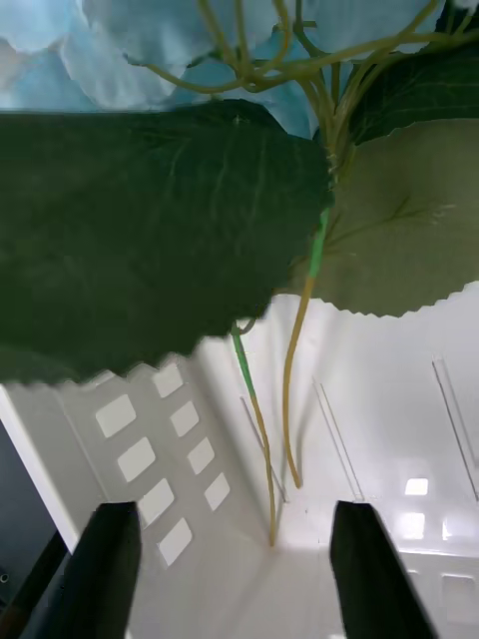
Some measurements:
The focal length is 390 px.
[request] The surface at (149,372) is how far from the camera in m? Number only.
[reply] 0.215
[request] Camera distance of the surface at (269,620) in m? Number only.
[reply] 0.211
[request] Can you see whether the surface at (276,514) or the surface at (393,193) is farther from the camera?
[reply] surface at (276,514)
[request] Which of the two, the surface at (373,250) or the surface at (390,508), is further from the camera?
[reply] surface at (390,508)
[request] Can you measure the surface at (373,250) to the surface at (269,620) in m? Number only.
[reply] 0.203
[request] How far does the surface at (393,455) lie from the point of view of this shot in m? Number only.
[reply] 0.199
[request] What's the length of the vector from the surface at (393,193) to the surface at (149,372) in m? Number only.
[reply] 0.149
